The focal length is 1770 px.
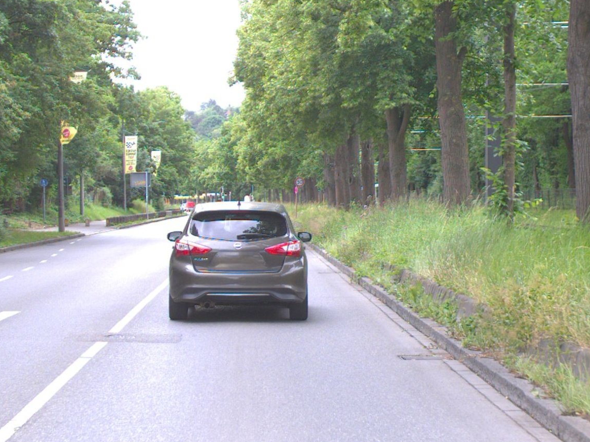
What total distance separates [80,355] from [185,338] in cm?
244

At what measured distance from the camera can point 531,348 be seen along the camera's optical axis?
14.7 meters

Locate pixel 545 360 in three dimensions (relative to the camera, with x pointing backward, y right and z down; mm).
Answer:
(-14918, 2104, 1163)

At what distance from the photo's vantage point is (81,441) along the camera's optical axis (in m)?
11.2

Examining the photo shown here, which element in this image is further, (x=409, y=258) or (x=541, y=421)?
(x=409, y=258)

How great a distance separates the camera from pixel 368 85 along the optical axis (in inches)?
2071

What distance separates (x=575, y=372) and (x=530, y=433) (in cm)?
70

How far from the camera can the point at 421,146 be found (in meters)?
57.1

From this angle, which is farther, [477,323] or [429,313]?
[429,313]

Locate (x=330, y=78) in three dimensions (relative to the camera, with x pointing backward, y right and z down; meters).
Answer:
(-54.55, 1.10, -4.33)

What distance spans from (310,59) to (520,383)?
1877 inches

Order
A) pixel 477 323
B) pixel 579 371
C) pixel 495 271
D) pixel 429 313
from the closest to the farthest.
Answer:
pixel 579 371 → pixel 477 323 → pixel 495 271 → pixel 429 313

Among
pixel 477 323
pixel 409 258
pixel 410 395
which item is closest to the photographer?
pixel 410 395

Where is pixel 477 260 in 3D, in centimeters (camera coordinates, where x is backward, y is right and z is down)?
(-2205, 227, 49)

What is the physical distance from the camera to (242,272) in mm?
21242

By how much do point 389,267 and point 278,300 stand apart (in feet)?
37.3

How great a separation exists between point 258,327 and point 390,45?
3193cm

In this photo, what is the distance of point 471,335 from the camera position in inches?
717

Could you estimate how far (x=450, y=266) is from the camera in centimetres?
2438

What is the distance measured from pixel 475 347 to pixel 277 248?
4998 millimetres

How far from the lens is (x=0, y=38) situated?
45830 millimetres

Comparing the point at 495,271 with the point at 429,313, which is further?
the point at 429,313

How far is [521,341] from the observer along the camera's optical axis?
14.8 m
